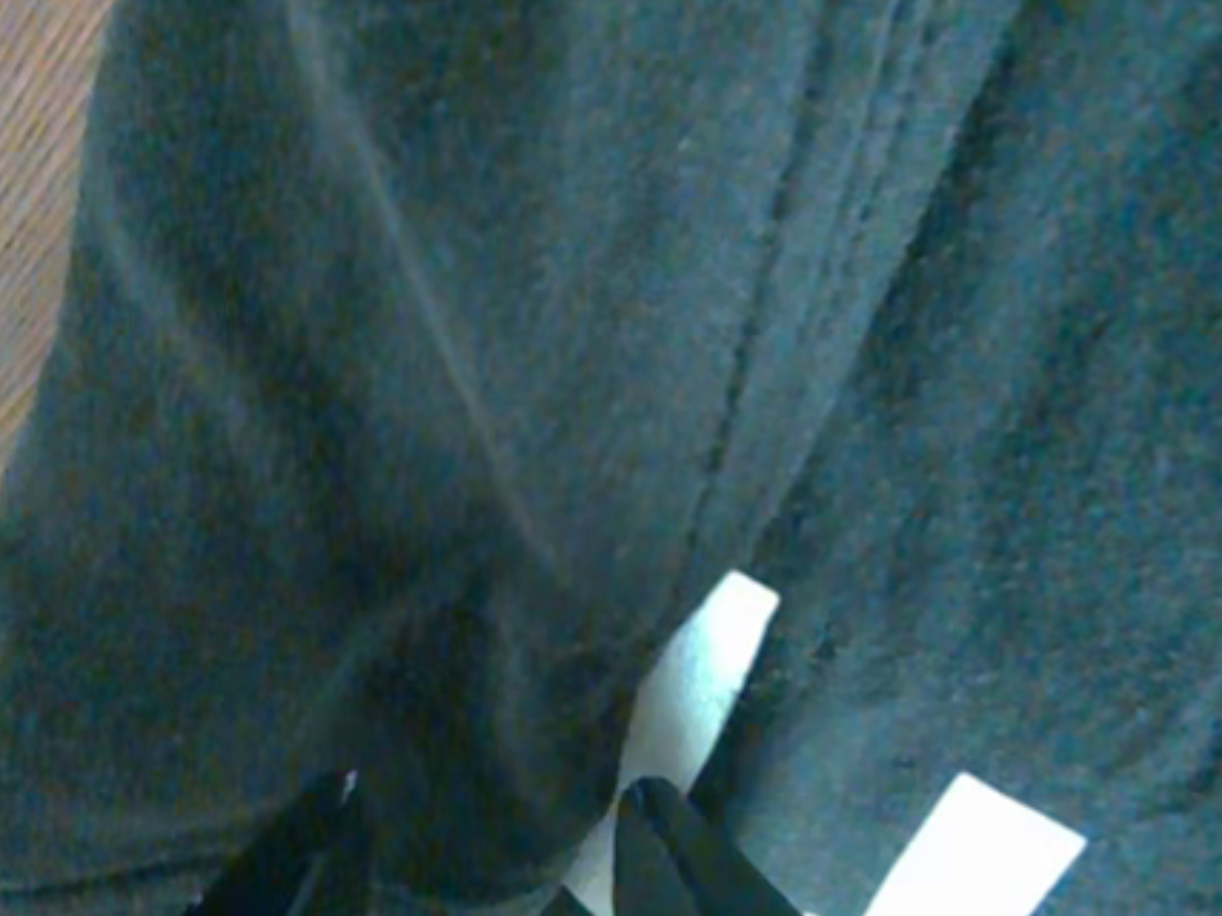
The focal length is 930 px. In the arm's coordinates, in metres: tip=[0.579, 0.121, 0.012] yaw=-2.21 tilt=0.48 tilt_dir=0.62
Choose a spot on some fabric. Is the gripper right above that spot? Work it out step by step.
Fabric: at (605, 273)
Spot straight below the gripper: (514, 784)
Offset right in the image: about 0.009 m
Offset up in the image: about 0.054 m
Image right, in the arm's axes = (cos(yaw), sin(yaw)) = (cos(-2.21), sin(-2.21)) = (-0.597, -0.803)
Image up, in the arm's axes = (-sin(yaw), cos(yaw)) = (0.803, -0.597)
Move = offset right * image right + offset up * image up = 0.009 * (-0.597, -0.803) + 0.054 * (0.803, -0.597) = (0.038, -0.039) m
Goal = tip + move = (0.579, 0.121) + (0.038, -0.039) = (0.617, 0.082) m
Distance to move = sqrt(0.038^2 + (-0.039)^2) = 0.054 m
Lined up (within 0.02 m)? 0.054 >= 0.02, so no
